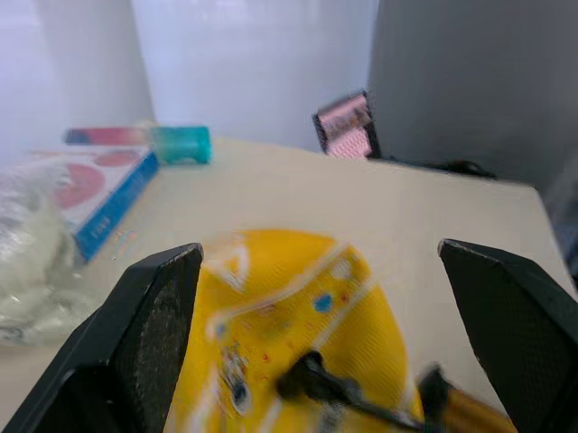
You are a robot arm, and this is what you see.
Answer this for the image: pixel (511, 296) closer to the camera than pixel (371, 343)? Yes
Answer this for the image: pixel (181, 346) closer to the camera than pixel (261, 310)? Yes
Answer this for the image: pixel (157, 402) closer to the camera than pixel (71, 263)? Yes
